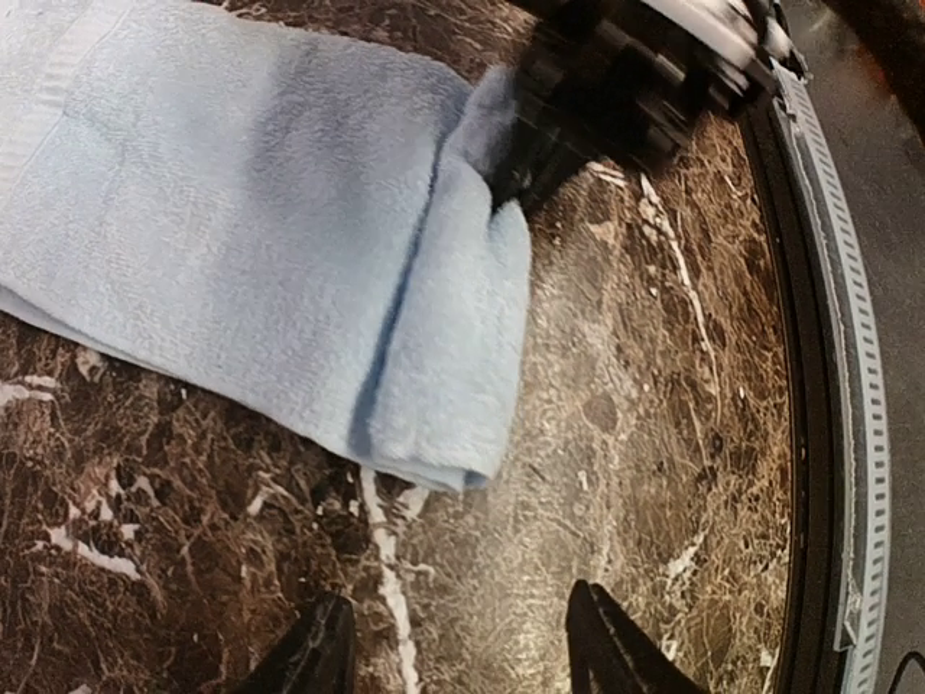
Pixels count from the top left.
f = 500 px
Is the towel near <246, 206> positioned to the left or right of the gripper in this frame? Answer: left
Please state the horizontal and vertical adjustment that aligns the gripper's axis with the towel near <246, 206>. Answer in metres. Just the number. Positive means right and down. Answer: -0.076, -0.068
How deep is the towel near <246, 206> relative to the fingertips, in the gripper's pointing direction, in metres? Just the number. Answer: 0.106
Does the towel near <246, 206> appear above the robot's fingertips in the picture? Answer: yes
